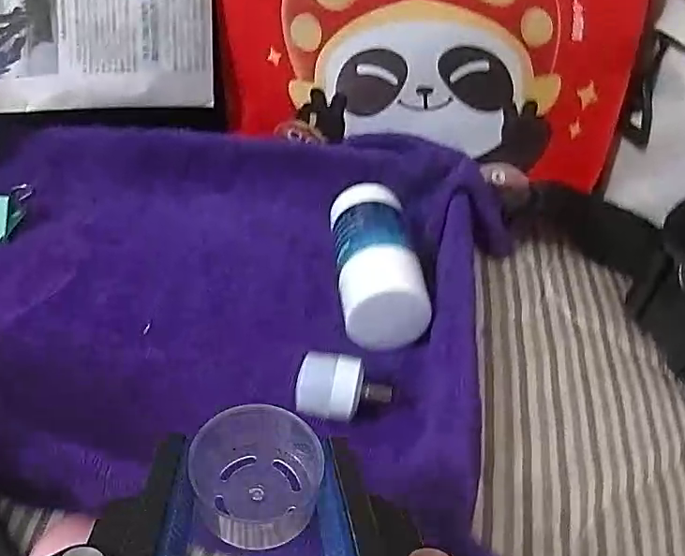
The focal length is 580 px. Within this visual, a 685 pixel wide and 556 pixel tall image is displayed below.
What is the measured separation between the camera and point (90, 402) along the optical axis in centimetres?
21.2

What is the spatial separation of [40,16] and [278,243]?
0.643 feet

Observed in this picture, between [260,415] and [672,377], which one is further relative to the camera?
[672,377]

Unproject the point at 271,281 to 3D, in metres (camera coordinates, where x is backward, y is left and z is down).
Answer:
(-0.273, 0.034, 0.002)

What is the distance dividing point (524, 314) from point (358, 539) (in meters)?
0.213

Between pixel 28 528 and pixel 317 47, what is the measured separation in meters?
0.262

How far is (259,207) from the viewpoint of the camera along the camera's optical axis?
311mm

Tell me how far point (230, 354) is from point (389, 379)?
67mm

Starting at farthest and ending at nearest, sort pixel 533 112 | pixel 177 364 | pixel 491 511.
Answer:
1. pixel 533 112
2. pixel 177 364
3. pixel 491 511

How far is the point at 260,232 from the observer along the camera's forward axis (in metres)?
0.300

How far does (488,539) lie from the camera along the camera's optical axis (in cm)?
18.7

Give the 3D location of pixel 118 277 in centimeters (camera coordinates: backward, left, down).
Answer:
(-26.8, 10.9, -0.1)

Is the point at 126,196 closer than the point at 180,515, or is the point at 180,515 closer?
the point at 180,515

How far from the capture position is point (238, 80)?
1.008 ft

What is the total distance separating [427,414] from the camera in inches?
7.78

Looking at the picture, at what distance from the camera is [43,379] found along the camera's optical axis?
0.717 ft

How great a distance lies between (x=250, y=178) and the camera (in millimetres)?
313

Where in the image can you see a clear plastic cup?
(254, 486)
